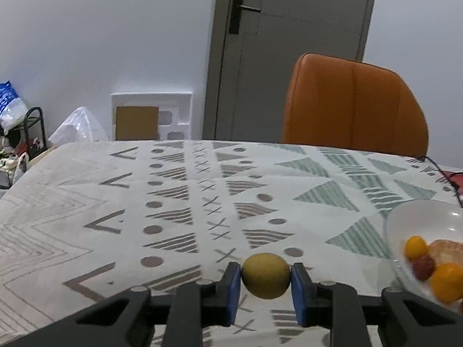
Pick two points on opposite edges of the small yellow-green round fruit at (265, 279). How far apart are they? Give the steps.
Real size ≈ 2.3 cm
Edge pixels: (265, 253), (265, 299)
Size in pixels = 299 - 253 = 46 px
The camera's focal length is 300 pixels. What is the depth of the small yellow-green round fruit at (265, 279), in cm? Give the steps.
Depth = focal length × real size / size in pixels = 300 × 2.3 / 46 = 15.0 cm
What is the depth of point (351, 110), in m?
0.785
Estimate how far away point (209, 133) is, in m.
1.670
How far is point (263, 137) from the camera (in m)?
1.754
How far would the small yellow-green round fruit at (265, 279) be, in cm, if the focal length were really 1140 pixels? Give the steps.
Depth = focal length × real size / size in pixels = 1140 × 2.3 / 46 = 57.0 cm
